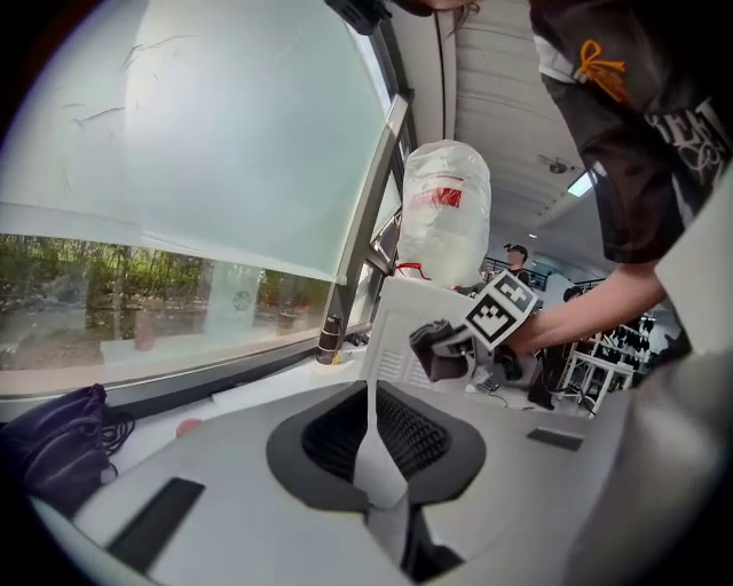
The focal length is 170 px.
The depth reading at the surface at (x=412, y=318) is 41 cm.
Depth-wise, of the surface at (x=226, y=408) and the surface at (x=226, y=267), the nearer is the surface at (x=226, y=408).
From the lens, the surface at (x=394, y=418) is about 8 cm away.
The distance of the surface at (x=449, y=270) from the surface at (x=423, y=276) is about 7 cm.
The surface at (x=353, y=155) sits 81 cm from the camera.
